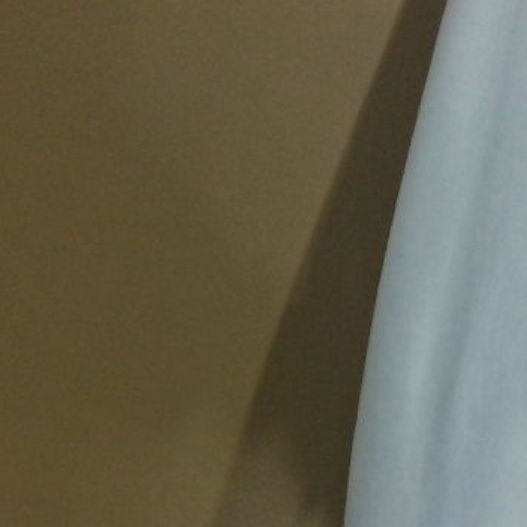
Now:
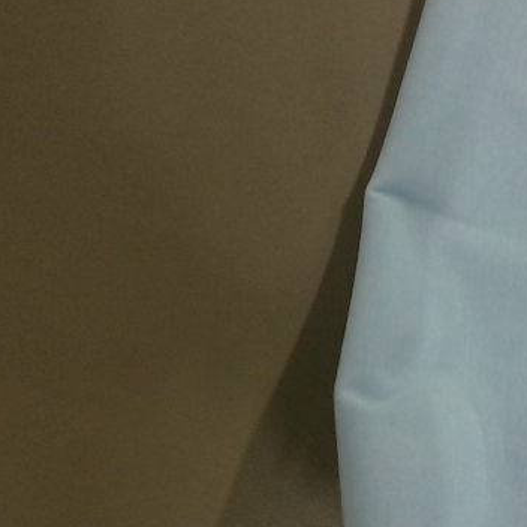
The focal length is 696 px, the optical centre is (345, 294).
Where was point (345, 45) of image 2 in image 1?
[366, 19]
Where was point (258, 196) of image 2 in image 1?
[262, 179]
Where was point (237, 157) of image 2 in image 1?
[242, 135]
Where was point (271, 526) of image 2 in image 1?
out of view
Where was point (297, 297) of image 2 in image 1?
[299, 291]
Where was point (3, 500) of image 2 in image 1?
out of view
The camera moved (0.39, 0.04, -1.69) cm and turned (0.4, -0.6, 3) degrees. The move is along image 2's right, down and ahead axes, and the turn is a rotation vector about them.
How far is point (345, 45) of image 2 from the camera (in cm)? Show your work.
Same point in image 1: (366, 19)
Lens distortion: small
With the camera's turn undone = (366, 19) rotated by (-0.4, 0.6, -3) degrees = (359, 24)
Shift in y = 24 − 45 = -21 px
Pixels from centre = 24 − 294 = -270 px
Depth = (focal length × move down − pixels from centre × move ahead) ÷ shift = (696 × 0.04 − (-270) × (-1.69)) ÷ (-21) = (27.84 − 456.3) ÷ (-21) = -428.46 ÷ (-21) = 20.4 cm
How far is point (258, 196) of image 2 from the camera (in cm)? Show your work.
Same point in image 1: (262, 179)
Lens distortion: small
With the camera's turn undone = (262, 179) rotated by (-0.4, 0.6, -3) degrees = (264, 188)
Shift in y = 188 − 196 = -8 px, too small to triangulate
Depth by eye ≈ 19.6 cm
